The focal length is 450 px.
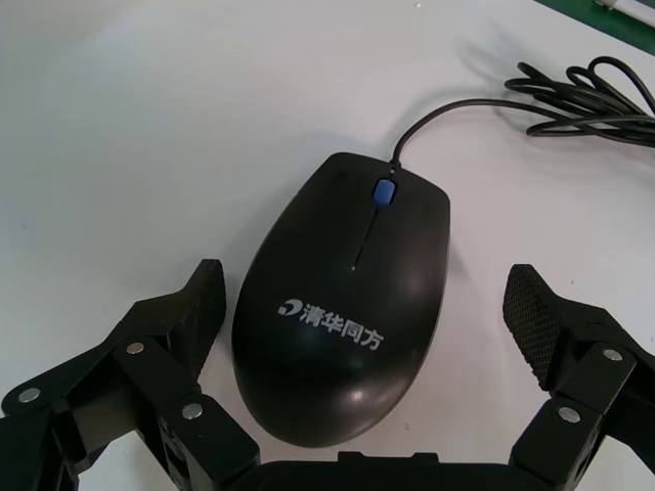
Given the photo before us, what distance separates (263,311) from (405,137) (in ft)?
0.41

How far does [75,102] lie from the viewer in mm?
211

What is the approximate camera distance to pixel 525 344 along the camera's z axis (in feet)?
0.44

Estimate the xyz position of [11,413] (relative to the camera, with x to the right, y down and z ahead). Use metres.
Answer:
(-0.057, 0.031, 0.082)

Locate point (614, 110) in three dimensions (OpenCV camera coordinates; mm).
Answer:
(143, -67, 216)

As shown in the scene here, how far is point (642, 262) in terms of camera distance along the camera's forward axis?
202 millimetres

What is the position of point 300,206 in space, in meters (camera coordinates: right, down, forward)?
(-0.010, -0.014, 0.162)

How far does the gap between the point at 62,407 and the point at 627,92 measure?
295mm

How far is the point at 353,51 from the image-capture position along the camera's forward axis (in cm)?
25.1

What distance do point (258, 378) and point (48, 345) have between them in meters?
0.08

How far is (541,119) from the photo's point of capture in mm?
237

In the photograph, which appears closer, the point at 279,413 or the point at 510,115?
the point at 279,413

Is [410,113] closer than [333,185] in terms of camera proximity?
No

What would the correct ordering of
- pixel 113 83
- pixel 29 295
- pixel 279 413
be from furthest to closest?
pixel 113 83 > pixel 29 295 > pixel 279 413

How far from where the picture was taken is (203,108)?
219mm

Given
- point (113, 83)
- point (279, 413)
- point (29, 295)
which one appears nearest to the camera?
point (279, 413)

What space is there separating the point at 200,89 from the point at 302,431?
172 millimetres

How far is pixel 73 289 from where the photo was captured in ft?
0.55

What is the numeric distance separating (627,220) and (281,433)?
19.2 cm

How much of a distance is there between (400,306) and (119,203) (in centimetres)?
12.7

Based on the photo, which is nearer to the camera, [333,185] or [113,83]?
[333,185]

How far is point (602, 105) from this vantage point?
0.22 meters

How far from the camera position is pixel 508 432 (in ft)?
0.53
